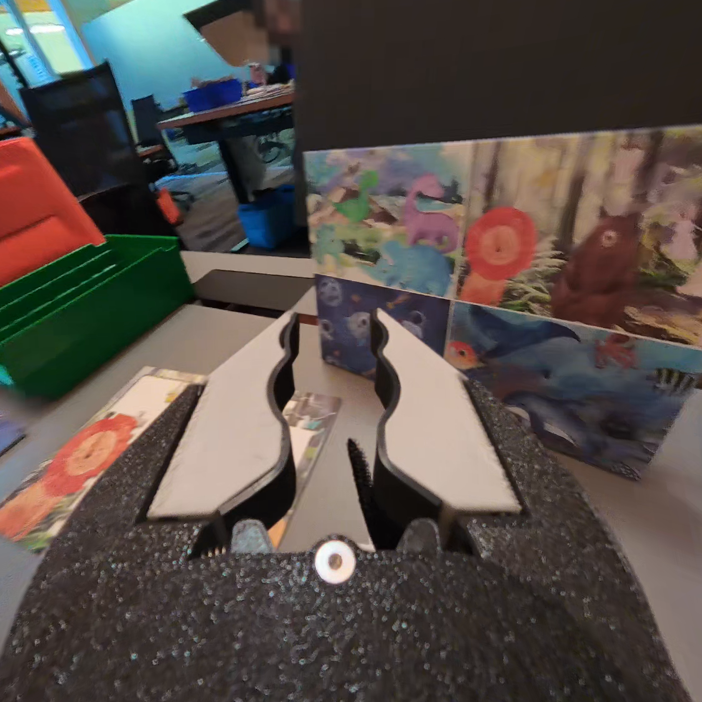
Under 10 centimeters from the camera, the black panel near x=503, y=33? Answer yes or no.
no

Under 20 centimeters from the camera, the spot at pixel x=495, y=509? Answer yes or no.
yes

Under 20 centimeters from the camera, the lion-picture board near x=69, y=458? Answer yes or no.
no

